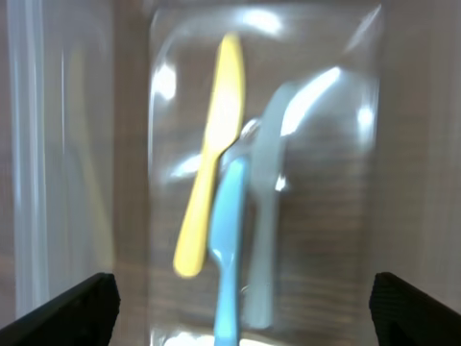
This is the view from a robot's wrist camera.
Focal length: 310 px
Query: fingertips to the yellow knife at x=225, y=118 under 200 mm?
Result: yes
